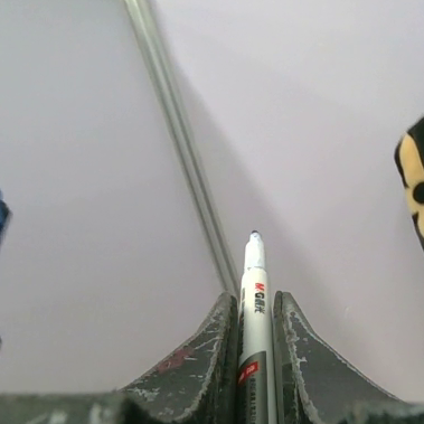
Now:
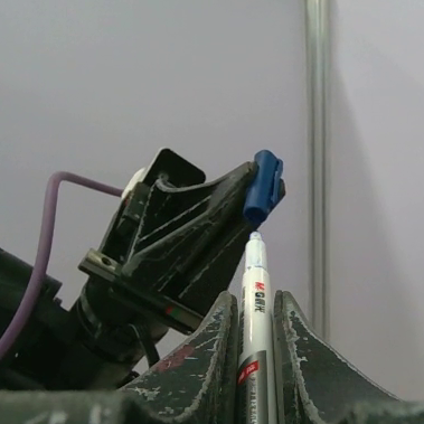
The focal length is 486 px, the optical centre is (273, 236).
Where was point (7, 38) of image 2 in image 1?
out of view
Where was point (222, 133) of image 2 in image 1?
[79, 159]
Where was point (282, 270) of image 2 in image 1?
[184, 267]
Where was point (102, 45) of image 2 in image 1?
out of view
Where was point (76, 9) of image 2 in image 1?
out of view
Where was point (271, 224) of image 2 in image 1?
[159, 229]
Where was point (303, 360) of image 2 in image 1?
on the gripper
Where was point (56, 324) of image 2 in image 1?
moved
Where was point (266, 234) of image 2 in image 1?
[157, 239]
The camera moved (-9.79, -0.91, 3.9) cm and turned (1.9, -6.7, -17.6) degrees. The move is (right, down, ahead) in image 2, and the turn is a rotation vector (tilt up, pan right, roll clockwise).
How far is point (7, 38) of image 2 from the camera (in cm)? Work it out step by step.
Same point in image 1: out of view, so can't triangulate
Depth by eye ≈ 62.2 cm
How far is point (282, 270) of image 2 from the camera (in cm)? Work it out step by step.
Same point in image 1: (184, 267)
Lens distortion: small
Without the rotation = (184, 267) rotated by (-1.9, 6.7, 17.6) degrees = (233, 263)
Disparity in x = 233 - 282 = -49 px
Pixels from centre = 233 - 273 = -40 px
Depth = (focal length × move right - pixels from centre × move ahead) / disparity = (486 × (-9.79) - (-40) × 3.9) / (-49) = (-4757.94 - (-156)) / (-49) = -4601.94 / (-49) = 93.9 cm
